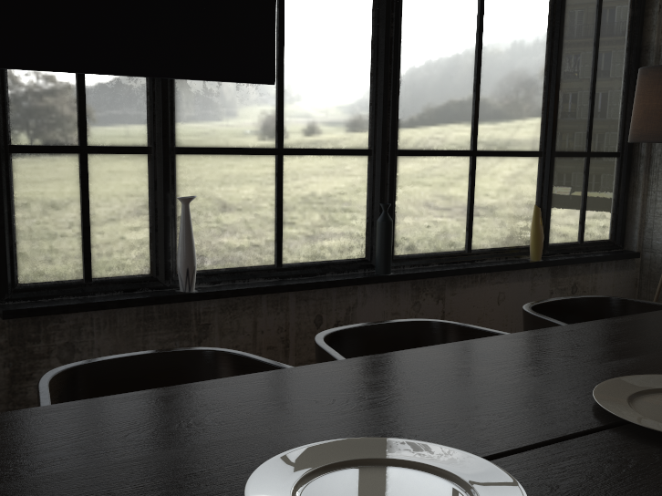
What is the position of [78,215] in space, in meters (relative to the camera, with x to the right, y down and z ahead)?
(-1.02, -0.13, 3.30)

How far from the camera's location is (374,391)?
216 cm

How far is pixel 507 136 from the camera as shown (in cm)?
450

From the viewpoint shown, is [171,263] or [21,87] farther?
[171,263]

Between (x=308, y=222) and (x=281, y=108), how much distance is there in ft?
1.81

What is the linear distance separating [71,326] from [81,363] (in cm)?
87

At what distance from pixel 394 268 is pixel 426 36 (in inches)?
46.4

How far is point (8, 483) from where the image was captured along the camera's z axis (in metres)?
1.55

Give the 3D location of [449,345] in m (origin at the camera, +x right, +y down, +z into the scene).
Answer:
(0.39, 0.32, 2.66)

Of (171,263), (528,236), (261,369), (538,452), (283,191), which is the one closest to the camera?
(538,452)

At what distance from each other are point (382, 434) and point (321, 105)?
228 cm

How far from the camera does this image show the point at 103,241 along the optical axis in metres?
3.36

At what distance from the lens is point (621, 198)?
5050mm

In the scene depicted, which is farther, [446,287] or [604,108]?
[604,108]

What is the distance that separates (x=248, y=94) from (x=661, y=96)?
206cm

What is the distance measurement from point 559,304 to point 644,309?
375mm

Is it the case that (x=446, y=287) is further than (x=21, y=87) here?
Yes

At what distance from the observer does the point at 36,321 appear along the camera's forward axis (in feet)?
10.4

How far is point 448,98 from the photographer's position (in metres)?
4.24

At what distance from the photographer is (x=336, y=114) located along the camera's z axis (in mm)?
3887

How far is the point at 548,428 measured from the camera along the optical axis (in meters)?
1.90

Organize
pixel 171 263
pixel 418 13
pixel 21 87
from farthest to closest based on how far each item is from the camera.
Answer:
1. pixel 418 13
2. pixel 171 263
3. pixel 21 87

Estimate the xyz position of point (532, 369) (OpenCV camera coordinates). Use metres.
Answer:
(0.60, 0.36, 2.39)
